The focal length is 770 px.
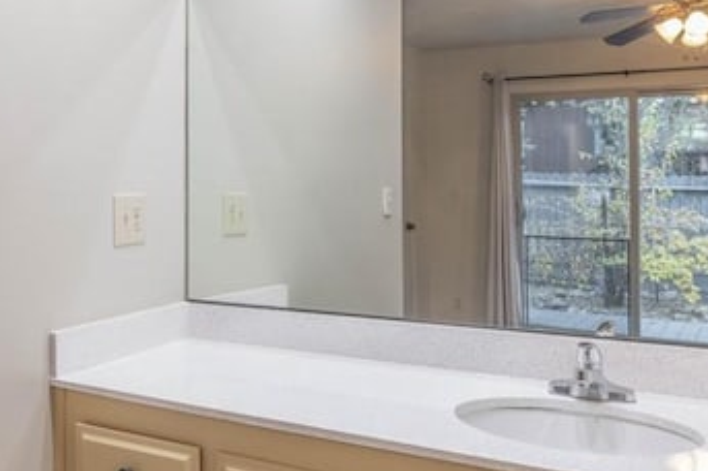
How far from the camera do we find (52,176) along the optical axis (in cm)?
158

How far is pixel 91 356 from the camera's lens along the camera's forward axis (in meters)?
1.70

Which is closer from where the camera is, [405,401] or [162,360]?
[405,401]

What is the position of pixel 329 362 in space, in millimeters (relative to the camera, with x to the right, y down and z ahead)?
(-63, 303, 1834)

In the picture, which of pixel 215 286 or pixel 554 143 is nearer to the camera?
pixel 554 143

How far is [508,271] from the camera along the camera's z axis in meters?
1.75

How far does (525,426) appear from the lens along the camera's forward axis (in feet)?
5.12

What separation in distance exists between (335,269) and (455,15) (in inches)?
26.5

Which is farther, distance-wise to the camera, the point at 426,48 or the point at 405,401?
the point at 426,48

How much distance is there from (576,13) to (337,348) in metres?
0.94

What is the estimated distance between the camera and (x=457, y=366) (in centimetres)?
177

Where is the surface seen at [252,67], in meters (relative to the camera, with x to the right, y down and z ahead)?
(-0.27, -0.45, 2.04)

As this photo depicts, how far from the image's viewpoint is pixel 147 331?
6.20ft

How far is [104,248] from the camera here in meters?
1.75

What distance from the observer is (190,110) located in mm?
2041

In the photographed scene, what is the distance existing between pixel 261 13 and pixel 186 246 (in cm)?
66

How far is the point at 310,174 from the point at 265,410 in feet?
2.49

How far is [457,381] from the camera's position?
1.68 m

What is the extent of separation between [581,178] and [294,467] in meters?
0.86

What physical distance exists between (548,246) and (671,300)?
0.86ft

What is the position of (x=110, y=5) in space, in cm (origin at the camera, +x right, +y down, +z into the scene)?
(-57, -54, 175)
